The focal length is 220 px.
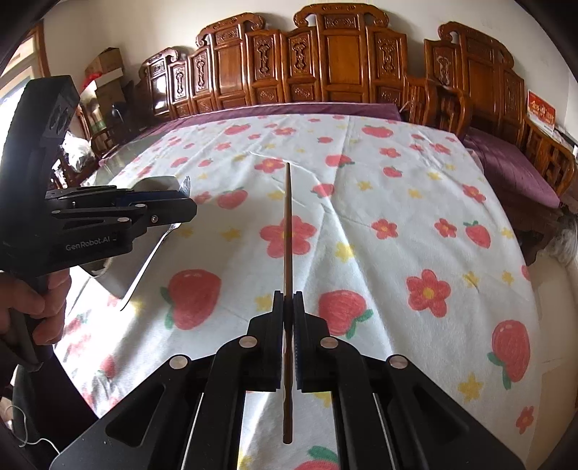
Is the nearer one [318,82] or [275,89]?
[318,82]

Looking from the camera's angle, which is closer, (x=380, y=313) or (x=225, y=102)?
(x=380, y=313)

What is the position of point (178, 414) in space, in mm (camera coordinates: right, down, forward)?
(-34, 53, 47)

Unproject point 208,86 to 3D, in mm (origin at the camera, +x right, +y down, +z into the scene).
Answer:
(-534, -1063, 1160)

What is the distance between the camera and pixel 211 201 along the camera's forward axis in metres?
0.345

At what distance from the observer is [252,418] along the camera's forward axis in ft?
0.474

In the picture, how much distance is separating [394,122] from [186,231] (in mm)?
580

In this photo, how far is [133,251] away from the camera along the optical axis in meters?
0.246

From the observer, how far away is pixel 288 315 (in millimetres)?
114

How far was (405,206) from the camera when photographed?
11.12 inches

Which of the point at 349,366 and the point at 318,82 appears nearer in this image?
the point at 349,366

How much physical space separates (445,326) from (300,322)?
177 mm

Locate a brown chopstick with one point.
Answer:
(288, 231)

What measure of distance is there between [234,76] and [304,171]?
48.32 inches

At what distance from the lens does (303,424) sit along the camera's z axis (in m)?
0.138

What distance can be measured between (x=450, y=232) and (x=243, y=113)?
1.168 m

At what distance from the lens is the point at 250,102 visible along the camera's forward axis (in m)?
1.171

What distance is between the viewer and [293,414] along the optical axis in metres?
0.145
